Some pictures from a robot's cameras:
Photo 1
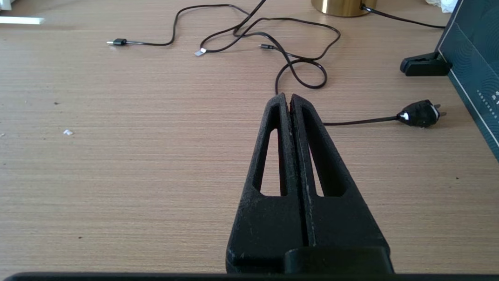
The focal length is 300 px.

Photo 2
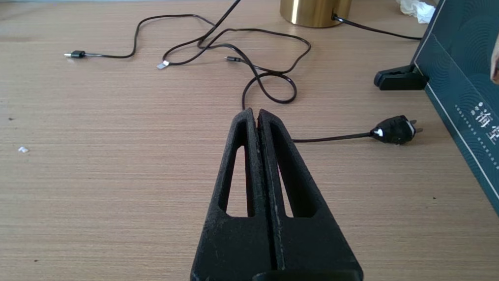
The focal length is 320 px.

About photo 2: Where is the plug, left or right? Right.
